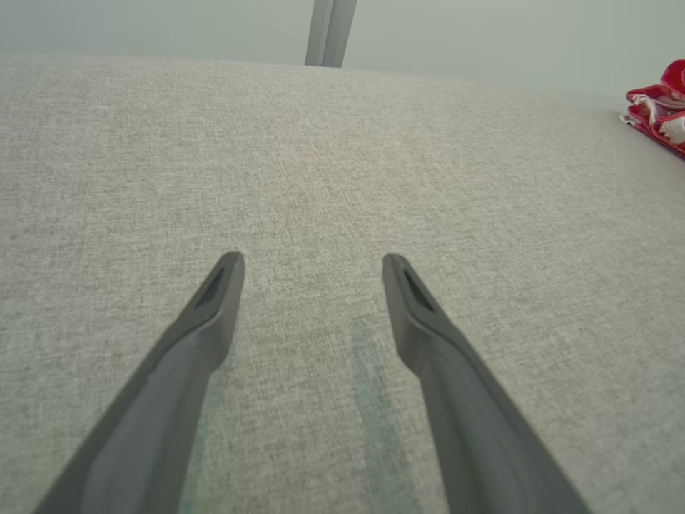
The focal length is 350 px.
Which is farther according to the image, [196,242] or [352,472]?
[196,242]

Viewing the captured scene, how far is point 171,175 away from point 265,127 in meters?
0.068

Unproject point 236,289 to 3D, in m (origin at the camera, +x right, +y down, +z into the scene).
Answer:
(-0.028, 0.009, 0.090)

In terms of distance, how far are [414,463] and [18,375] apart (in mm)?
113

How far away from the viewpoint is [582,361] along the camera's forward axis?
14.1cm

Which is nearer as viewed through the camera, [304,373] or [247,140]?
[304,373]

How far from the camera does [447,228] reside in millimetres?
171

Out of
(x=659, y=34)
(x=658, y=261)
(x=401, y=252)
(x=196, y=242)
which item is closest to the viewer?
(x=196, y=242)

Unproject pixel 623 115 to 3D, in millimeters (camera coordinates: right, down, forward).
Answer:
(293, -149, 383)

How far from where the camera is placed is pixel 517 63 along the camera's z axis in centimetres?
74.1

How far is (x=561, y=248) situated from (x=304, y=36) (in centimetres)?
54.0

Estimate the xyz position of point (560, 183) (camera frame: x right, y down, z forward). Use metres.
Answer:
(0.136, -0.046, 0.231)

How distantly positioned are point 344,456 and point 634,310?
0.499 ft

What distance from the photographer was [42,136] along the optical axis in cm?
14.5

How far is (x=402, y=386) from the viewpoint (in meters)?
0.114

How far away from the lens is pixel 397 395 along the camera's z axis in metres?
0.112

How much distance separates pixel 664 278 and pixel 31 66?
395 mm

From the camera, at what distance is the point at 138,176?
142 millimetres

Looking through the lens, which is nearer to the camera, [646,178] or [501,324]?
[501,324]

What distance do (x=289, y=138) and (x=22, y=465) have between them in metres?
0.173

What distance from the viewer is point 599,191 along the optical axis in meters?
0.236

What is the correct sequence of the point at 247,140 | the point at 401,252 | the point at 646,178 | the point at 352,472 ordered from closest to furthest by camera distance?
the point at 352,472, the point at 401,252, the point at 247,140, the point at 646,178

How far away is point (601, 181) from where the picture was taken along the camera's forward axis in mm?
248
